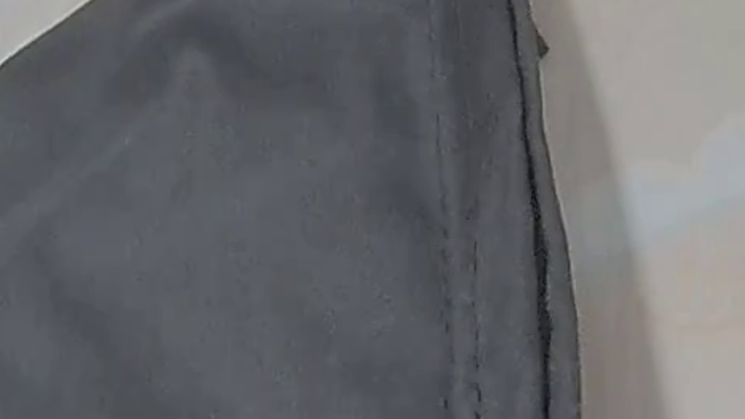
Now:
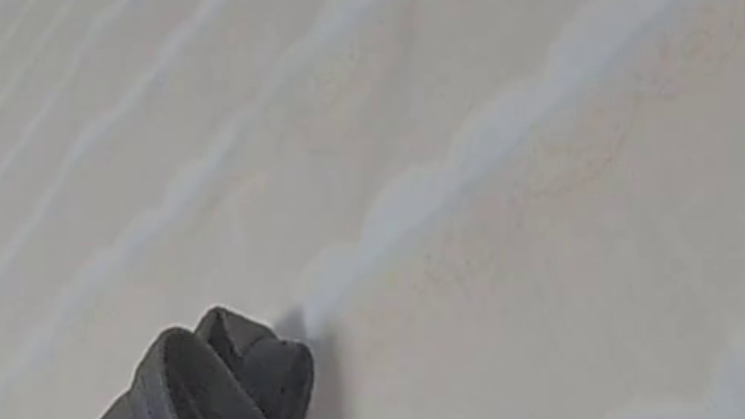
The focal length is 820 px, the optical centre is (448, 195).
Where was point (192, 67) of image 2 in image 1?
out of view
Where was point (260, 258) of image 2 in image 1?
out of view
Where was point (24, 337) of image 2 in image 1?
out of view
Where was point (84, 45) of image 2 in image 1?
out of view
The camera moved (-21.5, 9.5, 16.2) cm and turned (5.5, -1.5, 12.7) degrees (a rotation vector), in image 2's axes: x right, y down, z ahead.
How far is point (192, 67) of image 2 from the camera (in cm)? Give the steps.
Match in image 1: out of view, so can't triangulate
Depth ~ 28.9 cm
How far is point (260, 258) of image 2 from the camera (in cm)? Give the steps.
Match in image 1: out of view, so can't triangulate
Depth ~ 21.6 cm
